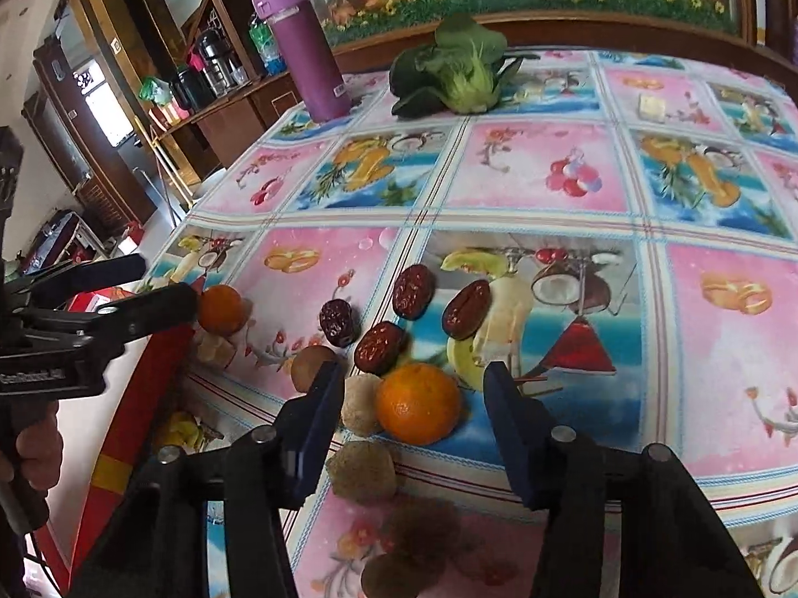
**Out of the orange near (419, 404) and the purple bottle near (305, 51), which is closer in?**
That's the orange.

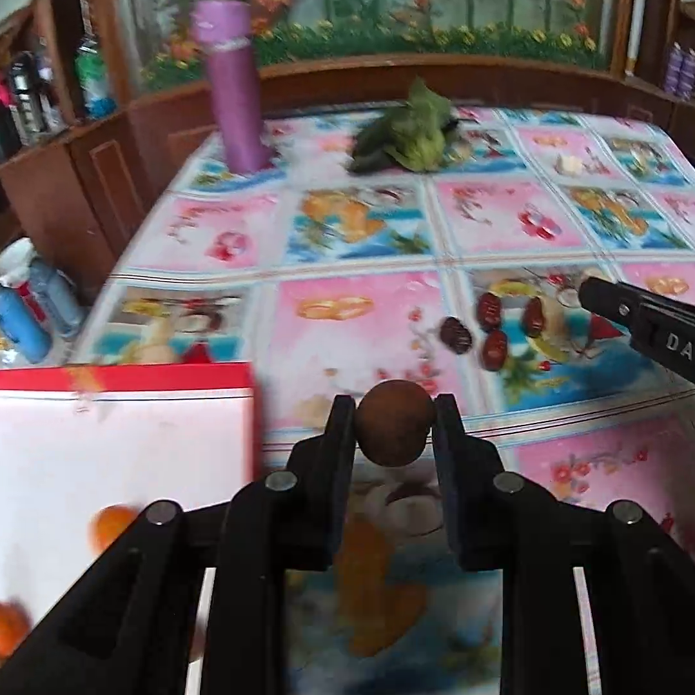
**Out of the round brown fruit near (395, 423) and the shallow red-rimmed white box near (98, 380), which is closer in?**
That's the round brown fruit.

